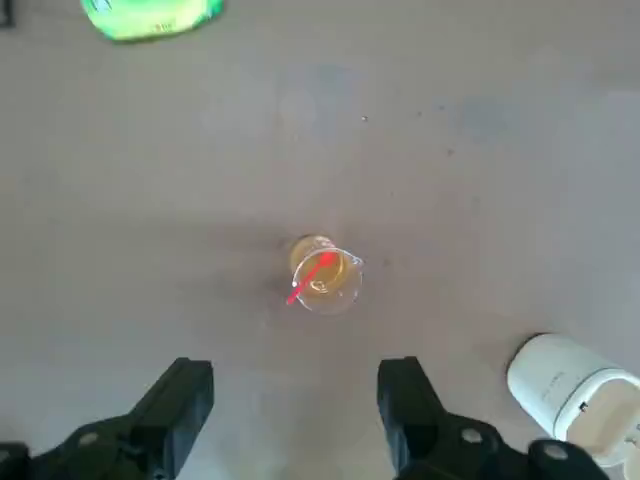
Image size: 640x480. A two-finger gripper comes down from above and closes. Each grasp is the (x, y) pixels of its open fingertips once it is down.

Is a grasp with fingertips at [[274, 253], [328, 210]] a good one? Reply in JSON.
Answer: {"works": false, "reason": "misses"}

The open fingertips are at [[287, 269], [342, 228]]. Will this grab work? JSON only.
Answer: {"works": true}

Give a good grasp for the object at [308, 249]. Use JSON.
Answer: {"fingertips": [[288, 270], [343, 230]]}

